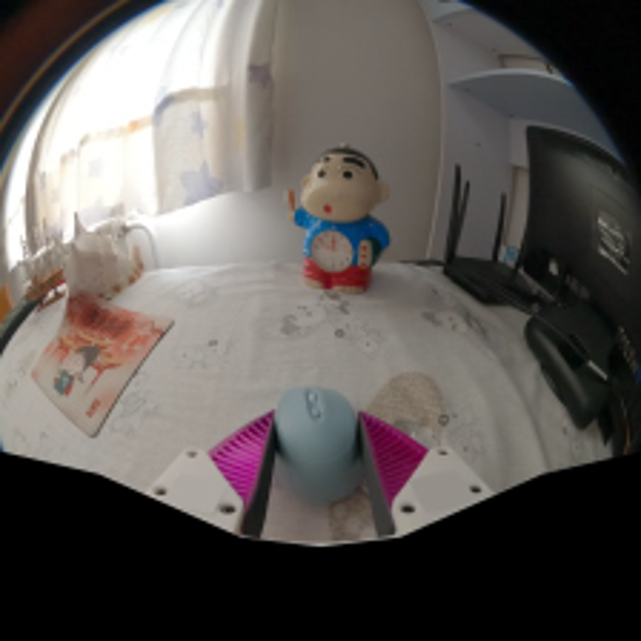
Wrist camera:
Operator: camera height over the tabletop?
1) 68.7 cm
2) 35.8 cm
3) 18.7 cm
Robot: 3
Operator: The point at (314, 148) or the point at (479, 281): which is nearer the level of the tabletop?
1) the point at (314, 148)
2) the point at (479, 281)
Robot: 2
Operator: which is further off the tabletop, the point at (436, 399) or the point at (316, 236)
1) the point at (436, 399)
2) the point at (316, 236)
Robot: 2
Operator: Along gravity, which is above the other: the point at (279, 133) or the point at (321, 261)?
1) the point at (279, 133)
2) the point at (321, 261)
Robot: 1
